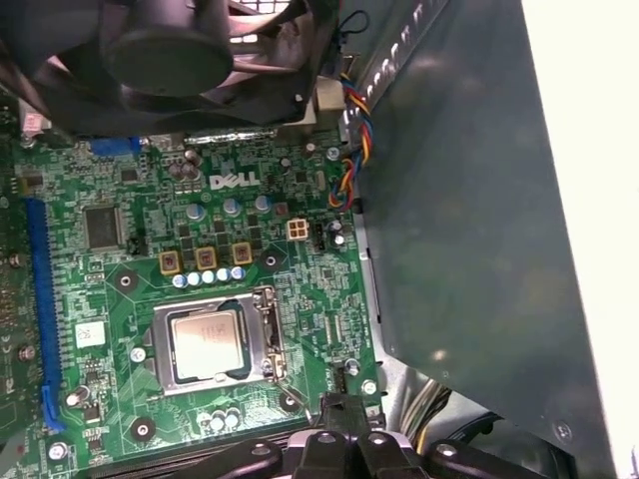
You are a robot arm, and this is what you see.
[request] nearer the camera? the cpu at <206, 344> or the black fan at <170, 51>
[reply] black fan
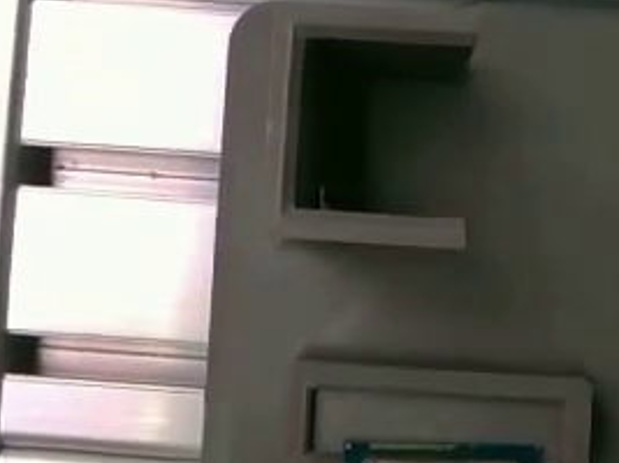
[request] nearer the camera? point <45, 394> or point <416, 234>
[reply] point <416, 234>
